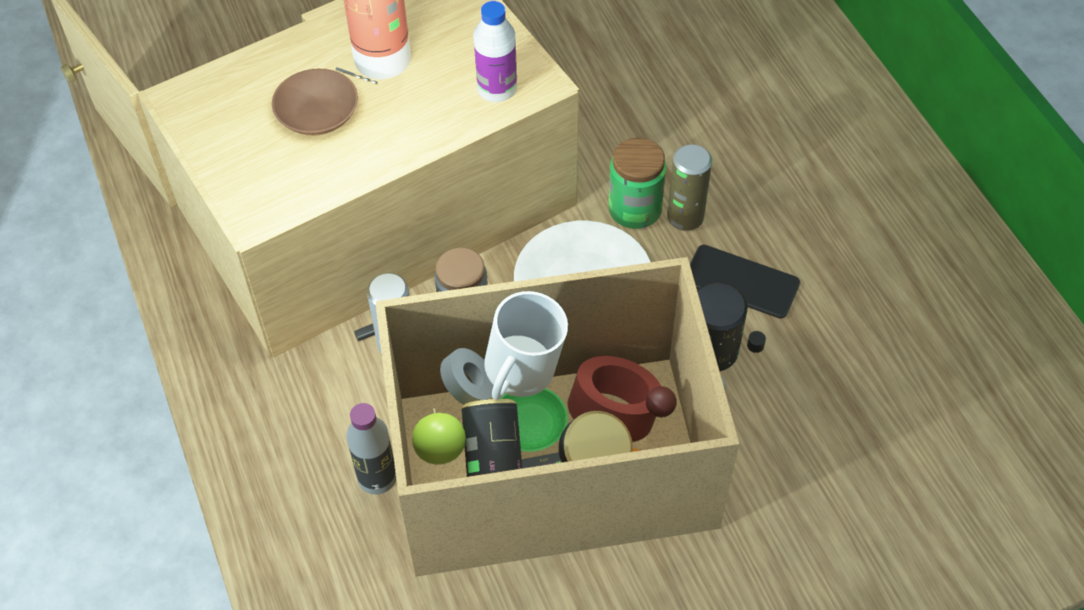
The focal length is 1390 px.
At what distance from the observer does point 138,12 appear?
7.365 ft

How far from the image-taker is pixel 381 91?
1.823 m

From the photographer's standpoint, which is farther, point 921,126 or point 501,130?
point 921,126

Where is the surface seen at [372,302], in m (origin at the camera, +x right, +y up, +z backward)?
(-0.215, 0.003, -1.767)

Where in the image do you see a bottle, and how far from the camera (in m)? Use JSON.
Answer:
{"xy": [495, 54], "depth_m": 1.738}

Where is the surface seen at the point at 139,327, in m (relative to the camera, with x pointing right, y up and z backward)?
(-0.831, -0.046, -2.874)

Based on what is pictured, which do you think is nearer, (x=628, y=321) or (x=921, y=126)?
(x=628, y=321)

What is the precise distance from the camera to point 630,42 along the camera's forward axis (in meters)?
2.197

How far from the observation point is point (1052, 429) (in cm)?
180.2

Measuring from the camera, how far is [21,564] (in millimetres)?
2581

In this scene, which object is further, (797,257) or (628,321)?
(797,257)

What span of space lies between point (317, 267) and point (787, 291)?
2.100 ft

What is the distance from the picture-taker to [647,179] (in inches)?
74.73

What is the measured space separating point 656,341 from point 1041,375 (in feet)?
1.690

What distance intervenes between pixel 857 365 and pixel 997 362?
0.187m

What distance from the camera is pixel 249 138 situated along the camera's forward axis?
177.9 centimetres

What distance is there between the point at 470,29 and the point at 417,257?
0.316 metres

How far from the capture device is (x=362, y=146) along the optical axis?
69.65 inches
